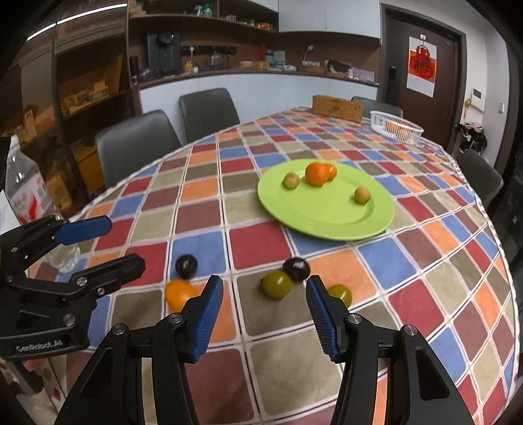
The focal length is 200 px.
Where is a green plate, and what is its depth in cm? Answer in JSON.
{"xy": [327, 211], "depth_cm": 28.6}
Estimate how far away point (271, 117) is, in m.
0.796
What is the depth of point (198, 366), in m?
0.138
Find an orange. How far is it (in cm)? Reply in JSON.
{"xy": [178, 291], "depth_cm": 16.7}
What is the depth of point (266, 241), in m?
0.250
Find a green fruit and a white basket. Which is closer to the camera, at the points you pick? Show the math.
Green fruit: at (277, 283), depth ≈ 18.0 cm
White basket: at (391, 126), depth ≈ 63.9 cm
Compare the depths: 18.0 < 63.9
Closer to the camera: green fruit
